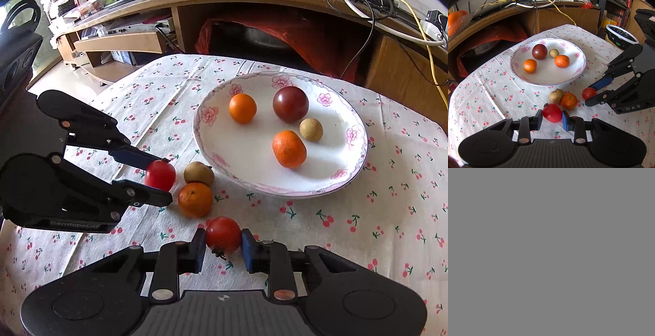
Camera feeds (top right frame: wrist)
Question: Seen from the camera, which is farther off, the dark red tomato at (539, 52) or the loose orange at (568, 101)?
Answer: The dark red tomato lies farther out.

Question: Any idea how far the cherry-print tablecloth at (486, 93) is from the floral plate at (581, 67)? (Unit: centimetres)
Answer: About 22.8cm apart.

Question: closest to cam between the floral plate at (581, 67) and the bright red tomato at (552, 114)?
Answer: Closer: the bright red tomato

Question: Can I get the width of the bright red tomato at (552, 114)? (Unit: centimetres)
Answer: Best guess: 3.4cm.

